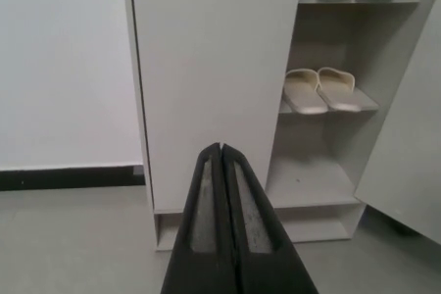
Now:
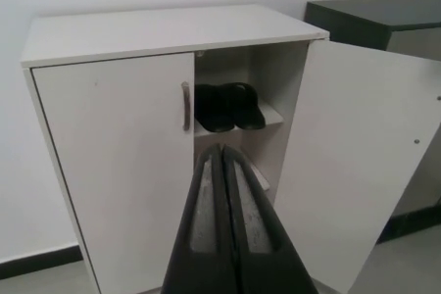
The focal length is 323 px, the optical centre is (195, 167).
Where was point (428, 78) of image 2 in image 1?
out of view
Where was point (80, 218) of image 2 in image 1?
[150, 73]
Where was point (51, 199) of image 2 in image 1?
[119, 101]
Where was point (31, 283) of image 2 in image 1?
[85, 198]
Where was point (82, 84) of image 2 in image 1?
out of view
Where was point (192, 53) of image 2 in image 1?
out of view
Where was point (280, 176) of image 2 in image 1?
[406, 80]
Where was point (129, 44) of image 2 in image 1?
out of view
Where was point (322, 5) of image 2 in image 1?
out of view
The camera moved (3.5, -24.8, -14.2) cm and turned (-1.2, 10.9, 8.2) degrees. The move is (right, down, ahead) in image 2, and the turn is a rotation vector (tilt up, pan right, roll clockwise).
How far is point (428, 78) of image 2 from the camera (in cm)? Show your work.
In image 1: out of view, so can't triangulate
Estimated depth ≈ 52.7 cm
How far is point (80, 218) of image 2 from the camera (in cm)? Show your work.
In image 1: (150, 73)
Lens distortion: small
Corrected for the turn = (150, 73) rotated by (1.2, -10.9, -8.2) degrees = (70, 73)
Disparity in y = 73 - 218 = -145 px
Pixels from centre = 73 - 167 = -94 px
Depth = (focal length * move down - pixels from centre * move ahead) / disparity = (323 * (-24.8) - (-94) * (-14.2)) / (-145) = (-8010.4 - 1334.8) / (-145) = -9345.2 / (-145) = 64.4 cm
